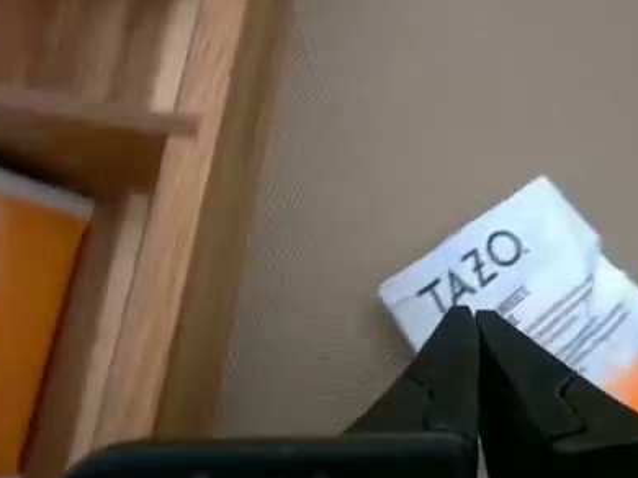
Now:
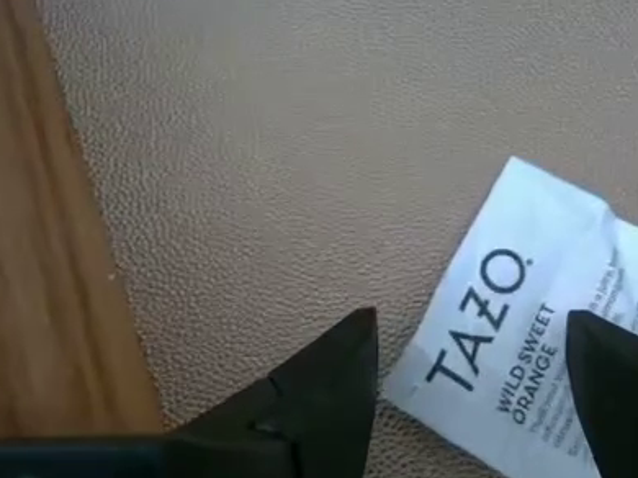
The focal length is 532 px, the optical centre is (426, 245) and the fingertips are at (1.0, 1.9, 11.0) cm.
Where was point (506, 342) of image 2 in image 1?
[485, 299]
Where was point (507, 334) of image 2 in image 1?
[488, 294]
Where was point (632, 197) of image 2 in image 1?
[620, 243]
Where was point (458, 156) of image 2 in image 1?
[509, 156]
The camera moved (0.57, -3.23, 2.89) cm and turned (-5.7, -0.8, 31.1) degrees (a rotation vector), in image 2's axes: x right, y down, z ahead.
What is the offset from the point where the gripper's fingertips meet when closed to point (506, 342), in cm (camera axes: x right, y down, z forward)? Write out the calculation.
In image 1: (485, 299)
Lens distortion: small
Without the rotation = (485, 299) rotated by (5.7, 0.8, -31.1) degrees = (497, 208)
Shift in y = 208 - 342 = -134 px
Pixels from centre = 208 - 245 = -37 px
Depth = (focal length × move down - pixels from centre × move ahead) / shift = (532 × (-3.23) - (-37) × 2.89) / (-134) = (-1718.36 - (-106.93)) / (-134) = -1611.43 / (-134) = 12.0 cm
Right of the camera = (x - centre x) × depth / focal length = (506 - 426) × 12.0 / 532 = 1.8 cm
Down from the camera = (y - centre y) × depth / focal length = (342 - 245) × 12.0 / 532 = 2.2 cm
Offset = (right, down, depth) - fingertips = (1.8, 2.2, 12.0) - (1.0, 1.9, 11.0) = (0.8, 0.3, 1.0) cm
Between the fingers? maybe
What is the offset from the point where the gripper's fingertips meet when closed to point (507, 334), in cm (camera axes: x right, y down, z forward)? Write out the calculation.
In image 1: (488, 294)
Lens distortion: small
Without the rotation = (488, 294) rotated by (5.7, 0.8, -31.1) degrees = (498, 203)
Shift in y = 203 - 334 = -131 px
Pixels from centre = 203 - 245 = -42 px
Depth = (focal length × move down - pixels from centre × move ahead) / shift = (532 × (-3.23) - (-42) × 2.89) / (-131) = (-1718.36 - (-121.38)) / (-131) = -1596.98 / (-131) = 12.2 cm
Right of the camera = (x - centre x) × depth / focal length = (507 - 426) × 12.2 / 532 = 1.9 cm
Down from the camera = (y - centre y) × depth / focal length = (334 - 245) × 12.2 / 532 = 2.0 cm
Offset = (right, down, depth) - fingertips = (1.9, 2.0, 12.2) - (1.0, 1.9, 11.0) = (0.9, 0.1, 1.2) cm
Between the fingers? maybe
